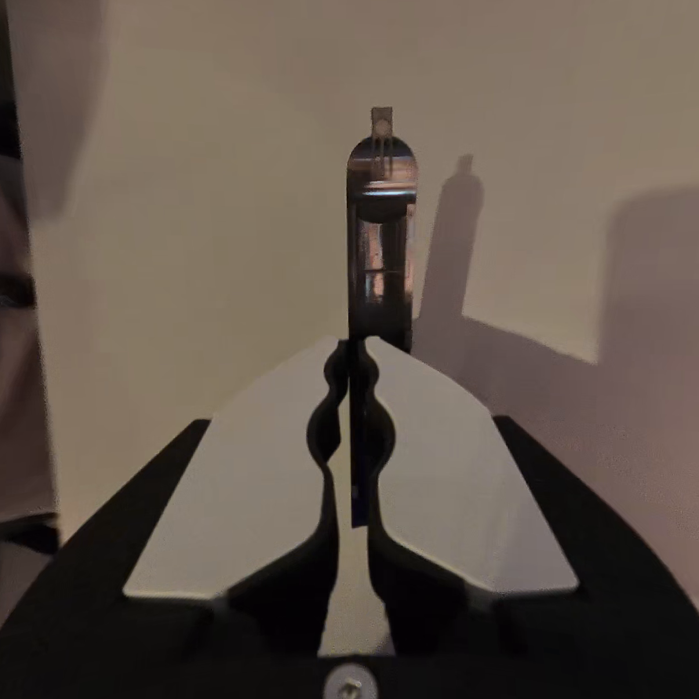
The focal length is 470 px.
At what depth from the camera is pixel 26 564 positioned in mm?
484

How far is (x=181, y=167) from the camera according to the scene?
0.818 feet

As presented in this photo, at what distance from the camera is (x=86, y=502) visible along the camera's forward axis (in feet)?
0.92

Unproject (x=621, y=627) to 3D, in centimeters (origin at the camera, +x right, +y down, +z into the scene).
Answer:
(3.5, 3.6, 5.8)

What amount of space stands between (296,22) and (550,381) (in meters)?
0.19

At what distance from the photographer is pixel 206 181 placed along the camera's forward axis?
0.24 metres

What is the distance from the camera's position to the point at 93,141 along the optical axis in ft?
0.92

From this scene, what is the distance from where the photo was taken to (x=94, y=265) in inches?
10.93

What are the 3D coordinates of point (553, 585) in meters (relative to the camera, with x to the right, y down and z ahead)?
(0.028, 0.033, 0.063)

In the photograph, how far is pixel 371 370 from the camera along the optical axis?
0.388ft

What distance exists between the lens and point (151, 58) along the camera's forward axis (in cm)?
25.9

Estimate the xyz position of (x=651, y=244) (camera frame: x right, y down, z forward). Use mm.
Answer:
(101, -35, 156)

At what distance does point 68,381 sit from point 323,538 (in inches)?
10.75

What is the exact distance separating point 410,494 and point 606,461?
0.378 ft

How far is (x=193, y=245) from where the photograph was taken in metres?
0.24

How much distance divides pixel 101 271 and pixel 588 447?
26.6 centimetres
